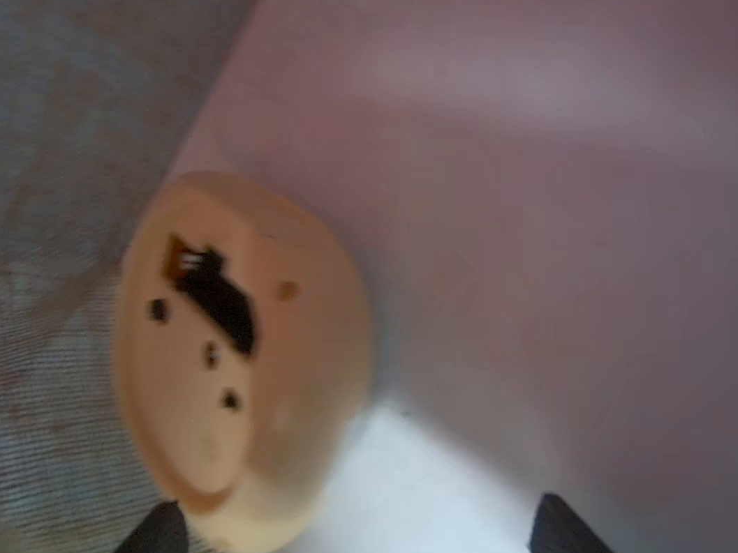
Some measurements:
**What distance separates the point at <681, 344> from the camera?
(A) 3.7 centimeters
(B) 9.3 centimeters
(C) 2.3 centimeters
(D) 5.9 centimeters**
B

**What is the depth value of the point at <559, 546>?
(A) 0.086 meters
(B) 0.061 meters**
A

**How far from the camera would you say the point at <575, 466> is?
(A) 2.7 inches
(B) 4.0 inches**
B

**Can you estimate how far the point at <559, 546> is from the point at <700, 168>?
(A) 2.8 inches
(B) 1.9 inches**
A

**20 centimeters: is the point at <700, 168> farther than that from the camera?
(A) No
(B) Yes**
A

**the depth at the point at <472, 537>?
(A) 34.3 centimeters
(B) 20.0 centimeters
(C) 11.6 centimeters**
C

